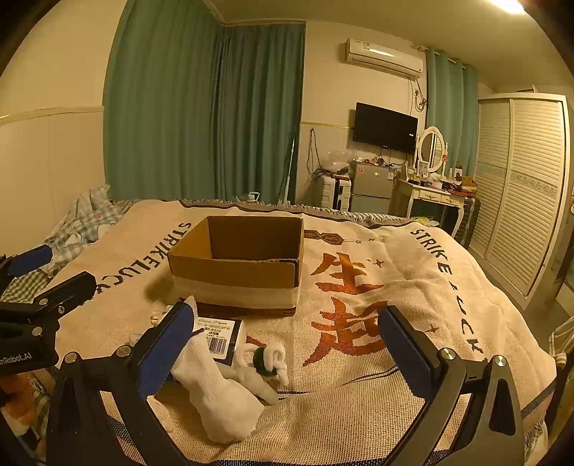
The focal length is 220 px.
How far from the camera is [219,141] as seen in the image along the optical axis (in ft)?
6.89

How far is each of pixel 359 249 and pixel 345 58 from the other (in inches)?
89.58

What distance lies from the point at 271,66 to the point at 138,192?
1845 millimetres

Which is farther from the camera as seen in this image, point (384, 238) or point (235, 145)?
point (235, 145)

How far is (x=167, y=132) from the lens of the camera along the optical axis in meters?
1.26

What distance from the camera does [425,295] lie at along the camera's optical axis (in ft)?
1.00

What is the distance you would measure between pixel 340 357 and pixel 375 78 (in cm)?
252.6

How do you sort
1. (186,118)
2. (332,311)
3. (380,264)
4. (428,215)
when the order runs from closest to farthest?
(332,311), (380,264), (186,118), (428,215)

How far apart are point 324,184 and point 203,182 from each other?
116.3 centimetres

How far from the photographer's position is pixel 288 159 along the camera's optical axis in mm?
2213

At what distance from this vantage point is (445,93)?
5.174 ft

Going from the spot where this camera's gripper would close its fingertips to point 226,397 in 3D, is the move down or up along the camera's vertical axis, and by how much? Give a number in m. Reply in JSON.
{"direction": "down", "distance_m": 0.111}

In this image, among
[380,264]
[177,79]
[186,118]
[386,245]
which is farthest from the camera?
[186,118]

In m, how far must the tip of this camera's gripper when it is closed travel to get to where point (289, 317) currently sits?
0.24

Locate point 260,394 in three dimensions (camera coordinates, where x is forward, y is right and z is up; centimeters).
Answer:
(20.4, -2.8, -17.3)

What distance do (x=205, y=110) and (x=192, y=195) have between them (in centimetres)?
86.0

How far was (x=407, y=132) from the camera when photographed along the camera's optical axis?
186.8 centimetres

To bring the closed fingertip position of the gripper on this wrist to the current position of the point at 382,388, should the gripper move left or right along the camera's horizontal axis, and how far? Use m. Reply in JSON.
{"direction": "right", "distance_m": 0.098}

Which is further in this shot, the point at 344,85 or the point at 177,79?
the point at 344,85

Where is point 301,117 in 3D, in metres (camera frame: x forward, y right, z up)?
(2.011, 0.165, 1.257)

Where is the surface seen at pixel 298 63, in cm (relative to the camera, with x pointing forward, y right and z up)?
(177.0, 13.6, 185.2)

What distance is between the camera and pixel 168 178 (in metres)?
1.40

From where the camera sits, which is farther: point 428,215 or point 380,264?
point 428,215

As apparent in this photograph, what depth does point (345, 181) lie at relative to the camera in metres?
1.82

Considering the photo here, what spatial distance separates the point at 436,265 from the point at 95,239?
2.740ft

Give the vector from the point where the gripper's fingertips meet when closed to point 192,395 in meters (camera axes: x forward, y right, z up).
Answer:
(0.037, -0.093, -0.117)

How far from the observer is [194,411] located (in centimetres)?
18.3
